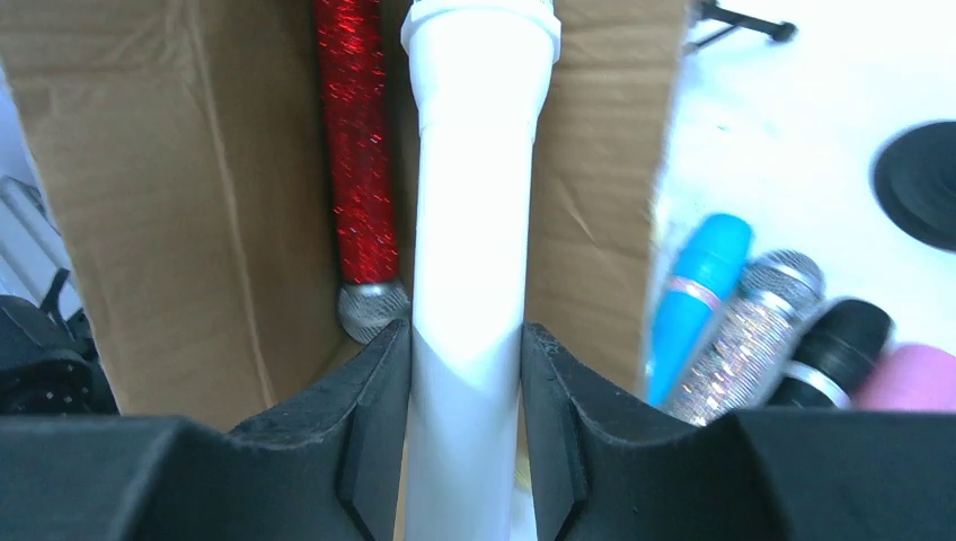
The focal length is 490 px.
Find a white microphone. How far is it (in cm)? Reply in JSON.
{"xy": [735, 372], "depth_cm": 31.4}
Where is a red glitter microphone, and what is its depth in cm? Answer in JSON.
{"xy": [373, 298], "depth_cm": 31.5}
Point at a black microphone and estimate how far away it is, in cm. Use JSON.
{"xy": [831, 363], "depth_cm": 30.5}
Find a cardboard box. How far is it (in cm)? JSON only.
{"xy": [164, 85], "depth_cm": 16.8}
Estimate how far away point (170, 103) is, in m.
0.17
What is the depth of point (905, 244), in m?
0.36
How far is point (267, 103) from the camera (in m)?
0.23
